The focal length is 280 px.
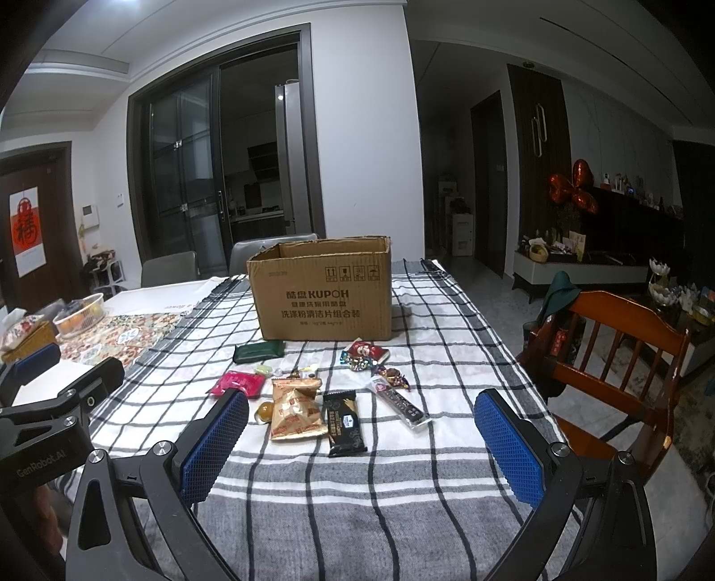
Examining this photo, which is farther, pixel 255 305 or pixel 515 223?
pixel 515 223

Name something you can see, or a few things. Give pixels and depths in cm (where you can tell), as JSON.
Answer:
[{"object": "red packet", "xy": [368, 352], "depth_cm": 41.1}, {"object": "pink packet", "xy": [237, 383]}, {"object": "round yellow sweet", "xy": [265, 411], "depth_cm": 30.8}, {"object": "wooden chair", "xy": [612, 353]}, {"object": "open cardboard box", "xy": [323, 291], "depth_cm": 42.8}, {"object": "dark green packet", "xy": [260, 351], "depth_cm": 43.7}]

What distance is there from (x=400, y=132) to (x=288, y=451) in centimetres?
162.0

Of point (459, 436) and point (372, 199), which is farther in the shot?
point (372, 199)

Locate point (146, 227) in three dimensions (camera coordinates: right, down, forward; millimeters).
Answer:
(-1743, -653, 1657)

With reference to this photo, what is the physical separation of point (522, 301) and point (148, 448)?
2603mm

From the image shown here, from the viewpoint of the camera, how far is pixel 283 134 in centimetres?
157.7

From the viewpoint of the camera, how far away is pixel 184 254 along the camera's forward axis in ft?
3.171

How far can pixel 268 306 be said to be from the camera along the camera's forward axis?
453 millimetres

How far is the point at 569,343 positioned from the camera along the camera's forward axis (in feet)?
1.576

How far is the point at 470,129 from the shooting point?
114.50 inches

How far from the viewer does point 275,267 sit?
419 mm

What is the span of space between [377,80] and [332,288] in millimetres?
1523

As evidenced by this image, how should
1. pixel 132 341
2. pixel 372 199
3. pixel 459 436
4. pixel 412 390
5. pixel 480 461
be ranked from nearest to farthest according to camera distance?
pixel 480 461 → pixel 459 436 → pixel 412 390 → pixel 132 341 → pixel 372 199

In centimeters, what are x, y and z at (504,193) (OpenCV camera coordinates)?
(151.6, -121.8, 247.0)

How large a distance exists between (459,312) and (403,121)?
1.339m

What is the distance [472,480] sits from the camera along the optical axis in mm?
211

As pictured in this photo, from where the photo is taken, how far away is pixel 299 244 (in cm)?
54.9
